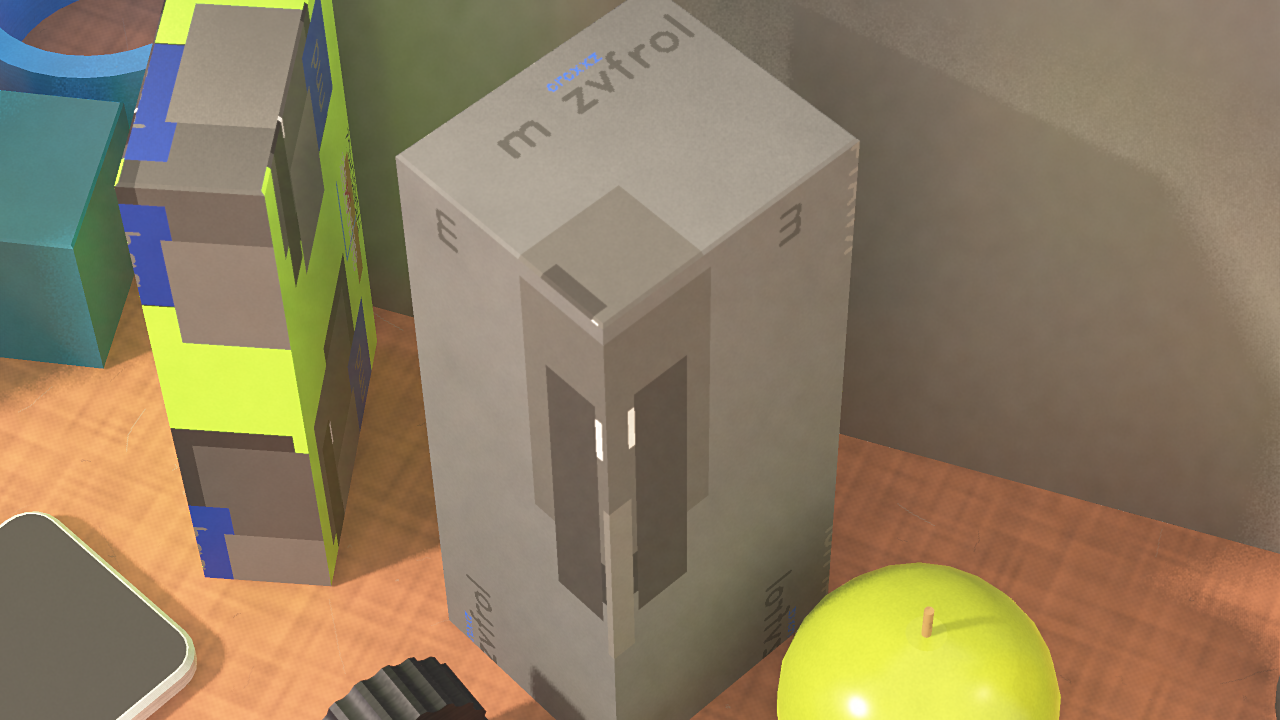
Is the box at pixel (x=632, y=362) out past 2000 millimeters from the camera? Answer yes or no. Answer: No.
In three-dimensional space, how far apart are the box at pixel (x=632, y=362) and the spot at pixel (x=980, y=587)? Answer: About 142 millimeters apart.
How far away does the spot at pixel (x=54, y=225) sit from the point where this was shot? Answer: The camera is 819 millimeters from the spot at pixel (x=54, y=225).
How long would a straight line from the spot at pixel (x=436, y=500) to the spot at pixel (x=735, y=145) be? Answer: About 153 millimeters.
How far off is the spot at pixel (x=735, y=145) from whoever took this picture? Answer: Estimated at 653 millimeters.
